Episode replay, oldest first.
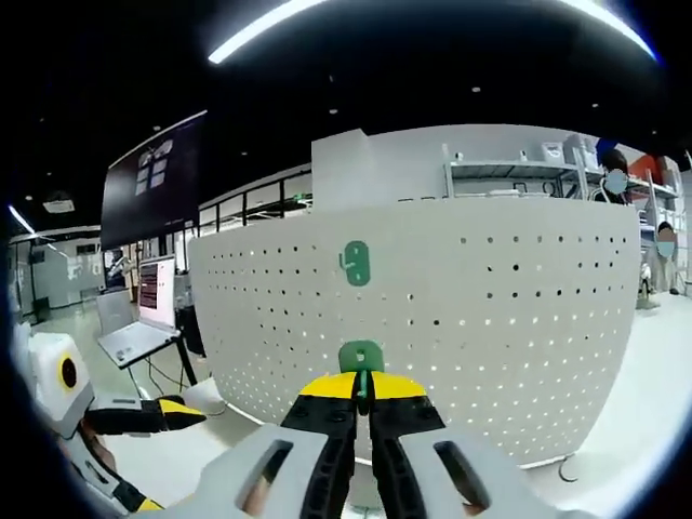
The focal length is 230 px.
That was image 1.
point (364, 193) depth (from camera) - 2.66 meters
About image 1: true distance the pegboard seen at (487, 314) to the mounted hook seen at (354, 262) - 0.14 meters
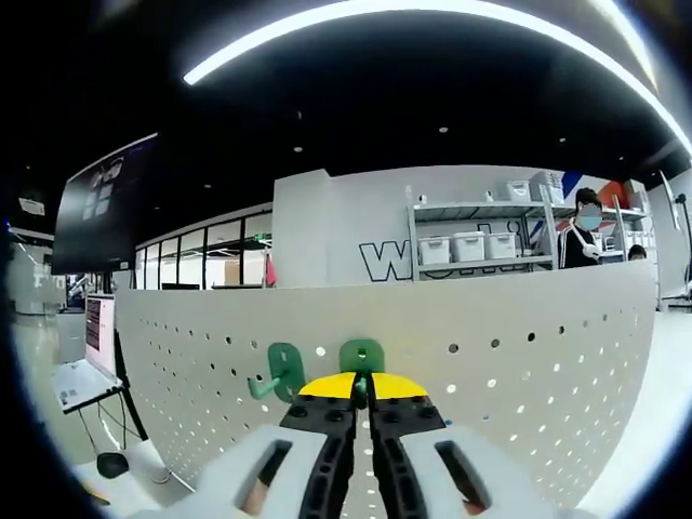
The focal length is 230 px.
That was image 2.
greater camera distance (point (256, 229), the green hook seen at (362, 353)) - point (256, 229)
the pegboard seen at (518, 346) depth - 0.11 meters
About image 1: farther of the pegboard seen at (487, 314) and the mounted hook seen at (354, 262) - the mounted hook
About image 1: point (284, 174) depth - 3.68 meters
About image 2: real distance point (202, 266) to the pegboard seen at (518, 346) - 4.70 meters
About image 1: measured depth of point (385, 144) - 2.58 meters
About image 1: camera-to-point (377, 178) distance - 2.67 meters
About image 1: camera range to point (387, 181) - 2.63 meters
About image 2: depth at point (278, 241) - 2.72 meters
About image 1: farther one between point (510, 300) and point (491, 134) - point (491, 134)
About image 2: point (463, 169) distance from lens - 2.45 meters
